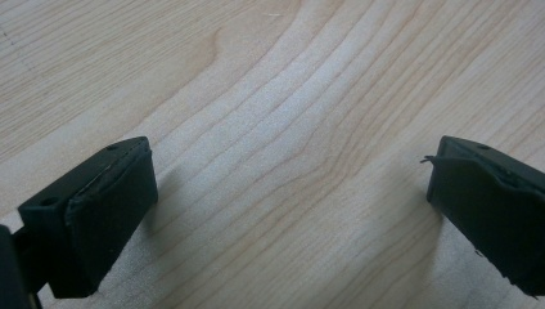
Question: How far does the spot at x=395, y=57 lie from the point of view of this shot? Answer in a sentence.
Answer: The camera is separated from the spot at x=395, y=57 by 11.8 cm.

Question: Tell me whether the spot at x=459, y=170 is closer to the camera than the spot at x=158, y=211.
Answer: yep

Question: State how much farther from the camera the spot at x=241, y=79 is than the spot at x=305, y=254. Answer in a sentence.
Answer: The distance from the camera to the spot at x=241, y=79 exceeds that to the spot at x=305, y=254 by 2.4 cm.

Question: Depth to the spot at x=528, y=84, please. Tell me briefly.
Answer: The depth of the spot at x=528, y=84 is 11.3 cm.

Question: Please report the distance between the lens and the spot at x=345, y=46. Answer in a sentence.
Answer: From where the picture was taken, the spot at x=345, y=46 is about 12.0 cm away.

